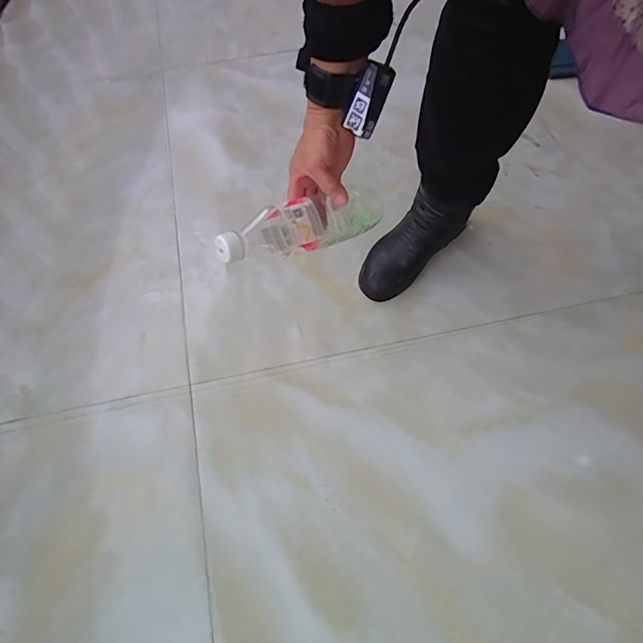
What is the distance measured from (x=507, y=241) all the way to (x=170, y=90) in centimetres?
81.3

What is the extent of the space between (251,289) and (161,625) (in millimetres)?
495

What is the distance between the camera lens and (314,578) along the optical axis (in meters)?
0.579

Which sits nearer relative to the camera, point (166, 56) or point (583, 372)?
point (583, 372)

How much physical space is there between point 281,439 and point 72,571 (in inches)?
12.46

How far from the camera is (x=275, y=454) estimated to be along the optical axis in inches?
25.42

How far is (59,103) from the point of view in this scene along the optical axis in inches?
41.72

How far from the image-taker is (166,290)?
0.780 meters

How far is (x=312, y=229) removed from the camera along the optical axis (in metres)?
0.512

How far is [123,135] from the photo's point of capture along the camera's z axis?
95.7cm

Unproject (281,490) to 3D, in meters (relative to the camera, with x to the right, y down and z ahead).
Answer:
(-0.057, 0.236, 0.626)

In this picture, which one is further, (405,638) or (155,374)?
(155,374)

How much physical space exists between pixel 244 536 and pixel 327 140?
20.13 inches

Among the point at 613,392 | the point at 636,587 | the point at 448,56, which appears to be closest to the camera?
the point at 448,56

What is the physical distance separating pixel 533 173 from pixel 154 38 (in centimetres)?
94.9

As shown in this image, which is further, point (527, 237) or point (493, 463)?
point (527, 237)

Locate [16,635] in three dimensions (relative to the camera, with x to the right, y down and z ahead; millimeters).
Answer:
(-385, 397, 564)

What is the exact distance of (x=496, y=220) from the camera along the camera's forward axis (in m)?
0.835

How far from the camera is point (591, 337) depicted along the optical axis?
732 mm

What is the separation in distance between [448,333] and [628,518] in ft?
1.161

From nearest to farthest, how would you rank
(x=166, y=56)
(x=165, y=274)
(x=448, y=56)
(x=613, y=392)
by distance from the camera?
(x=448, y=56) → (x=613, y=392) → (x=165, y=274) → (x=166, y=56)

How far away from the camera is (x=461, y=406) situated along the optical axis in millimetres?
683

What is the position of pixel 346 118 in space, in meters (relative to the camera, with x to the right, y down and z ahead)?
(0.027, -0.215, 0.473)
